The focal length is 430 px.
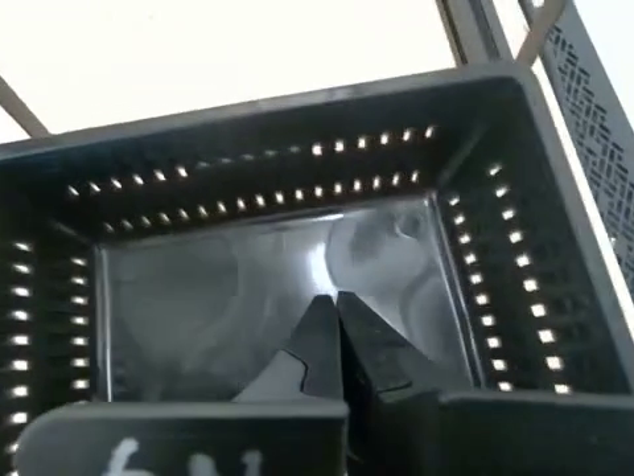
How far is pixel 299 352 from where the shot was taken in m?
0.07

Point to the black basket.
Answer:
(200, 291)

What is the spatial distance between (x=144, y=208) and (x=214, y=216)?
0.03 metres

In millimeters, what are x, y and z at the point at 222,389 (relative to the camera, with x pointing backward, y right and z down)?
(-142, -32, 51)

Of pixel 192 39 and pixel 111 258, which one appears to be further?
pixel 192 39

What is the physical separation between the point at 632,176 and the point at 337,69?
0.45 metres

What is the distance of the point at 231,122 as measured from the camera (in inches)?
4.53

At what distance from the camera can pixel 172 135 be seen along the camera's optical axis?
114mm

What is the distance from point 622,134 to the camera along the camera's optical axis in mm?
535

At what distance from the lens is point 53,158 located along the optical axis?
0.370 ft

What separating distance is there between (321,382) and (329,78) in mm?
203

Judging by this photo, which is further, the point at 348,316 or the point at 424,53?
the point at 424,53

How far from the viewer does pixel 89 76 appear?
0.24 meters

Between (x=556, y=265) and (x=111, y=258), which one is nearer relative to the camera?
(x=556, y=265)

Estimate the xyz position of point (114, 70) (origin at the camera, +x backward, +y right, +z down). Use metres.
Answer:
(-0.241, -0.118, -0.097)

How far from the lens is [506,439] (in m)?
0.04

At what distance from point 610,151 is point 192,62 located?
0.51 metres

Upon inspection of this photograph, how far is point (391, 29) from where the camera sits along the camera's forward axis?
0.24 m
